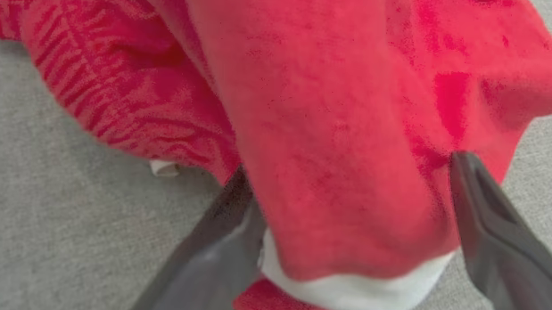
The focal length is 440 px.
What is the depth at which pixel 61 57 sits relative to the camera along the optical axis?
117 mm

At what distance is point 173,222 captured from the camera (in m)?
0.152

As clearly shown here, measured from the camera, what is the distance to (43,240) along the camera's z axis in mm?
143

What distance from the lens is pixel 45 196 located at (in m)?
0.149

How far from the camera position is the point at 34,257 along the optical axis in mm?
141

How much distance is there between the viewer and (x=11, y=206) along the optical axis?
0.147 metres

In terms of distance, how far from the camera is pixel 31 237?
143 millimetres

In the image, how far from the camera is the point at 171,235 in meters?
0.149
